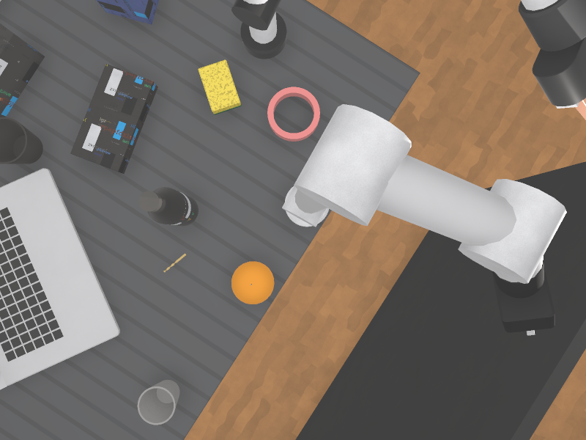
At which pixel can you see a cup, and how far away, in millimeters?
[16, 143], 985 millimeters

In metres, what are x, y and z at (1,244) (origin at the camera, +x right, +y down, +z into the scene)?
(-0.544, 0.046, 0.970)

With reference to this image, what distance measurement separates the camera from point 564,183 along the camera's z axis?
0.979 m

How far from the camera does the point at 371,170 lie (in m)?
0.362

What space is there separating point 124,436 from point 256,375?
822 mm

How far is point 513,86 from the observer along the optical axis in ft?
5.892

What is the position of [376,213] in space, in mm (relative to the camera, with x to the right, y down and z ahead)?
(287, -21, 1779)

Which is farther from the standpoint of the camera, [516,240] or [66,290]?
[66,290]

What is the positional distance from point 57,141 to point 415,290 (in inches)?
39.30

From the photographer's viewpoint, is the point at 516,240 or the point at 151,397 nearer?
the point at 516,240

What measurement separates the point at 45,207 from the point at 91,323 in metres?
0.232

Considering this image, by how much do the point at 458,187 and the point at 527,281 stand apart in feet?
0.343

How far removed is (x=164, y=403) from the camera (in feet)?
3.164

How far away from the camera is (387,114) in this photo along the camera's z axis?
99.1 centimetres

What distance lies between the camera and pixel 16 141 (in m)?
0.985

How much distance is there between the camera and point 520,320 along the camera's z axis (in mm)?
537

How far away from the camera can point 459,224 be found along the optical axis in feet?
1.329
